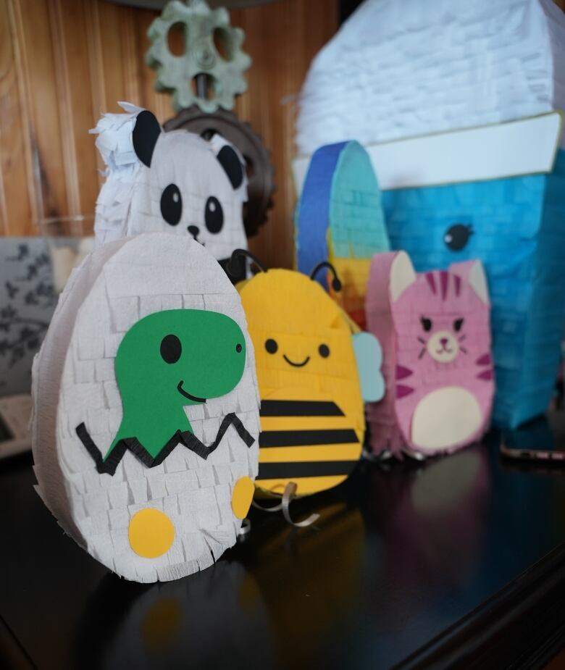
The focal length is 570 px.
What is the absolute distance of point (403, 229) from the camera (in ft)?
2.76

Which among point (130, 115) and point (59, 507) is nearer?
point (59, 507)

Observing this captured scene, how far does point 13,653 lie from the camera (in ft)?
1.13

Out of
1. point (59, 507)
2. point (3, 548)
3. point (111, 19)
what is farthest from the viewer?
point (111, 19)

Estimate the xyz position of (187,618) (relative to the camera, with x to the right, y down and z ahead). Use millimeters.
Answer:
(-63, 187, 377)

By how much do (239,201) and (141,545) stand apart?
363mm

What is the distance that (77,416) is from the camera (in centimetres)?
36

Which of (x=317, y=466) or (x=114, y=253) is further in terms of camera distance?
(x=317, y=466)

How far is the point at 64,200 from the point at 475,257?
0.62 metres

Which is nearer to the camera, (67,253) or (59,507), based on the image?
(59,507)

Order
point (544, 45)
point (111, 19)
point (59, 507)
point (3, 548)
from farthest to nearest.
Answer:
point (111, 19), point (544, 45), point (3, 548), point (59, 507)

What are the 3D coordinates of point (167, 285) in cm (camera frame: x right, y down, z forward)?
(-8, -4, 41)

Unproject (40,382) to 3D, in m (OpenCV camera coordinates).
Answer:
(-0.16, 0.03, 0.37)

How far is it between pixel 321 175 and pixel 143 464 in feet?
1.40

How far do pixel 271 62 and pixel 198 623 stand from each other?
3.27 ft

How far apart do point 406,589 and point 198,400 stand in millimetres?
203

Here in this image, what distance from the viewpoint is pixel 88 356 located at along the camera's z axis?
37 cm

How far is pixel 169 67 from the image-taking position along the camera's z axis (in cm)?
76

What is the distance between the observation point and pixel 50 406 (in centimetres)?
36

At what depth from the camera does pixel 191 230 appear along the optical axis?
1.80 ft

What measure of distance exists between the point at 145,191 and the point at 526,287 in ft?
1.68

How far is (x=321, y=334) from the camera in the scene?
0.56m

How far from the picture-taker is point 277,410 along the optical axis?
511 millimetres
